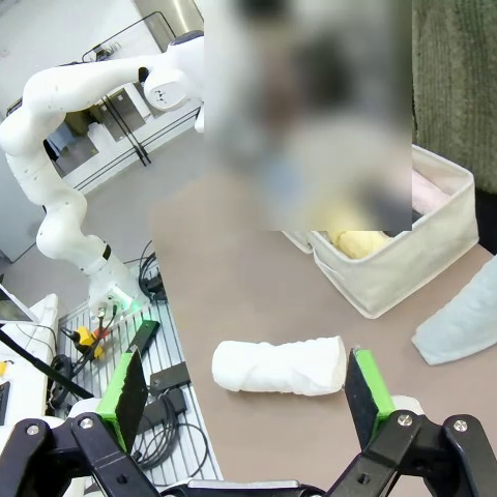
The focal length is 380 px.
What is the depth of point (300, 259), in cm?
79.3
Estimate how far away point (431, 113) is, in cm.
63.5
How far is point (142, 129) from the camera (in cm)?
420.2
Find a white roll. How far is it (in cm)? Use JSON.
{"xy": [279, 364], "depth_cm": 54.1}
